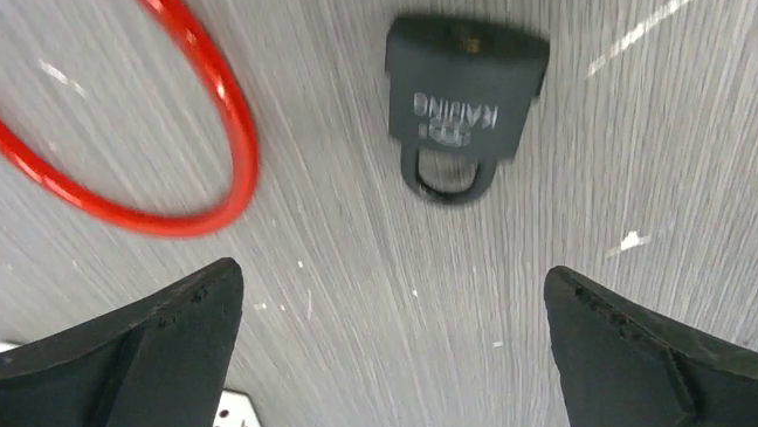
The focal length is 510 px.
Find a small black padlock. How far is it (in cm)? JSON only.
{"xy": [466, 66], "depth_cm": 17.2}
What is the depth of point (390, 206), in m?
0.265
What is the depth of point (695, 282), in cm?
26.0
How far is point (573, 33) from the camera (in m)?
0.184
